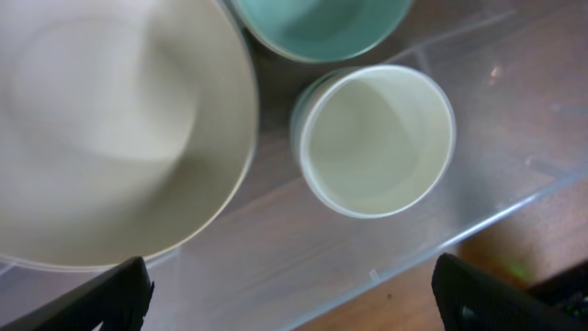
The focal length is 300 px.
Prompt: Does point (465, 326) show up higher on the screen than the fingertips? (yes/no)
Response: no

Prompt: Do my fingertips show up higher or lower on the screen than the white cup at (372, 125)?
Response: lower

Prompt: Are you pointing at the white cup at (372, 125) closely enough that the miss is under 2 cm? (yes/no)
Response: no

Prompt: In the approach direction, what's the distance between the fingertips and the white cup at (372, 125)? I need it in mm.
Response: 135 mm

